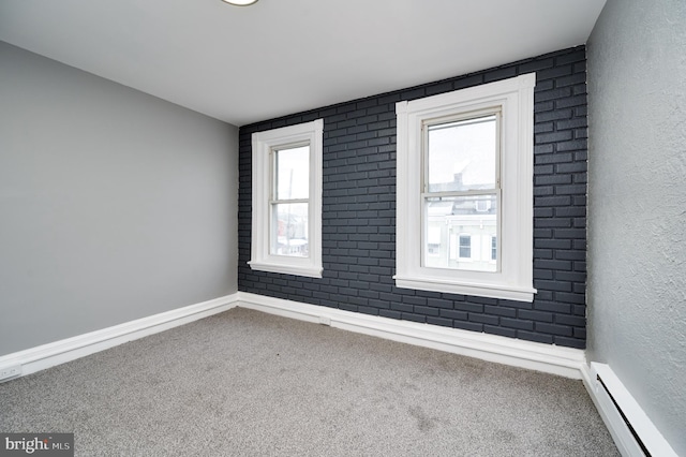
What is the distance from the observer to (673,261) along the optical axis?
114cm

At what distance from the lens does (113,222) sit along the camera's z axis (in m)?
2.73

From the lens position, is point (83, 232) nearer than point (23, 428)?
No

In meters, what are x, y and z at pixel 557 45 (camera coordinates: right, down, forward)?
(1.61, -1.37, 2.15)

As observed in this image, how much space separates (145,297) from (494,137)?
3749 mm

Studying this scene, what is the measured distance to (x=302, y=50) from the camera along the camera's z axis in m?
2.25

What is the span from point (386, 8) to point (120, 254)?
3.09m

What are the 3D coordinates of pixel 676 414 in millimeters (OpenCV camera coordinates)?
(1298, 723, 1116)

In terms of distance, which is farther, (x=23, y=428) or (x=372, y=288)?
(x=372, y=288)

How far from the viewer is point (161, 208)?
10.2ft

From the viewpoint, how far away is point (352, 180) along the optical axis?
315 cm

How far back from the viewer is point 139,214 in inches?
115

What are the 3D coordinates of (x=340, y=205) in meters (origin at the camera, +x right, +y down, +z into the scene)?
(-0.03, -0.26, 3.23)

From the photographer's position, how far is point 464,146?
268 centimetres

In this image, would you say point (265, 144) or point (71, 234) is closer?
point (71, 234)

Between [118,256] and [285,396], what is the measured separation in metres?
2.15

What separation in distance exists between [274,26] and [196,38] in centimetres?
60

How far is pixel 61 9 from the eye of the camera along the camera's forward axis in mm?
1795

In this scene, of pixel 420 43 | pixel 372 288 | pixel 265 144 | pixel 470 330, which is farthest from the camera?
pixel 265 144

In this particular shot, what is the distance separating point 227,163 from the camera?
3.87 m

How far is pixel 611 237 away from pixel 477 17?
1.62 meters

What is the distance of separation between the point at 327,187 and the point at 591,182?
7.65 feet

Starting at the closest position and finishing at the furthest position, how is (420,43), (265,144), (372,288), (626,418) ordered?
(626,418) < (420,43) < (372,288) < (265,144)
